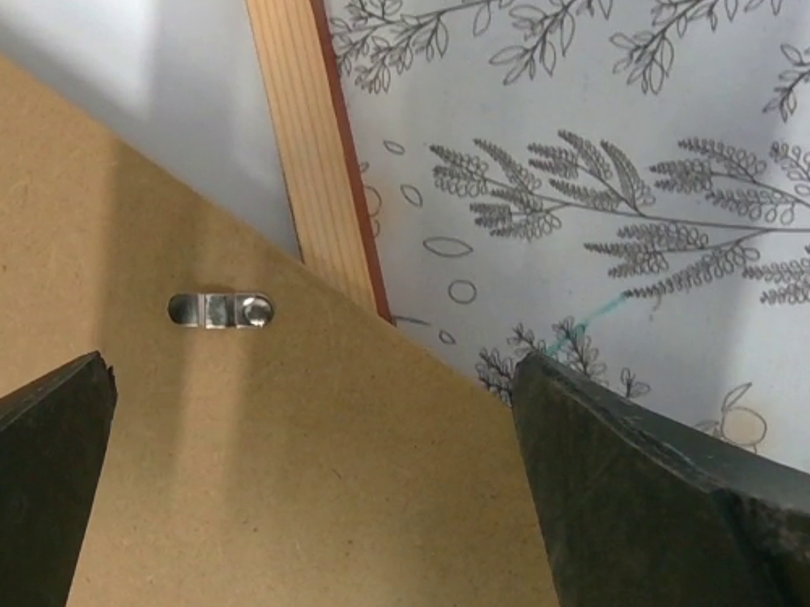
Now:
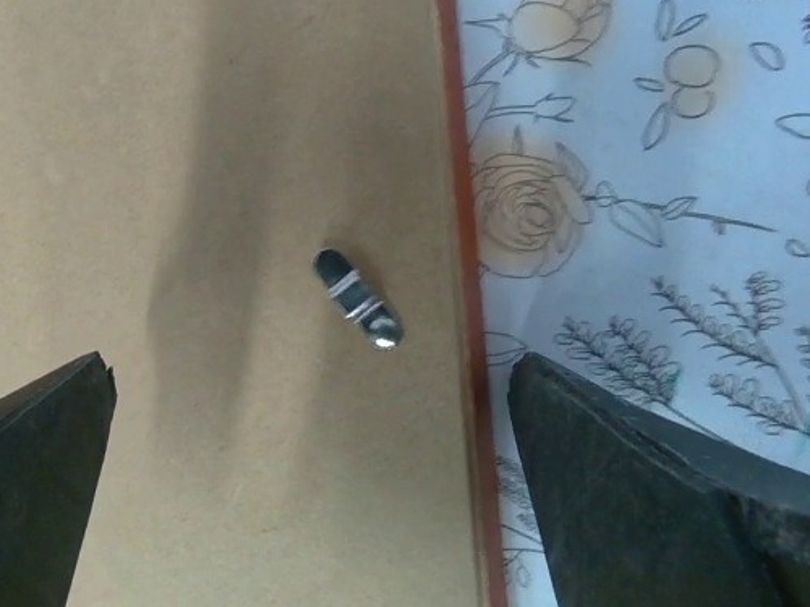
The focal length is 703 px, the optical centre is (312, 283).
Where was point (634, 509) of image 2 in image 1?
on the gripper
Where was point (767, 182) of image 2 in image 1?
[421, 288]
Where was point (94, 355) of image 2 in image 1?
on the gripper
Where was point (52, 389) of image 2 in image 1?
on the gripper
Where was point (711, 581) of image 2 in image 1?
on the gripper
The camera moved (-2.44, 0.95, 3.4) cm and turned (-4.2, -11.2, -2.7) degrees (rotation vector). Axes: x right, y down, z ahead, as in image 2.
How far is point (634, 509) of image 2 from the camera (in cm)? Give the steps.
Same point in image 1: it moves with the camera, so can't triangulate
Depth ≈ 9.2 cm
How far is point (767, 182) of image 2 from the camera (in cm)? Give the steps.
Same point in image 1: (421, 288)
Lens distortion: small
With the camera's turn undone = (421, 288) rotated by (4.2, 11.2, 2.7) degrees = (569, 244)
Shift in x = 569 - 767 = -198 px
Pixels from centre = 569 - 312 = 257 px
Depth = (focal length * move right - pixels from centre * move ahead) / shift = (703 * (-2.44) - 257 * 3.4) / (-198) = (-1715.32 - 873.8) / (-198) = -2589.12 / (-198) = 13.1 cm
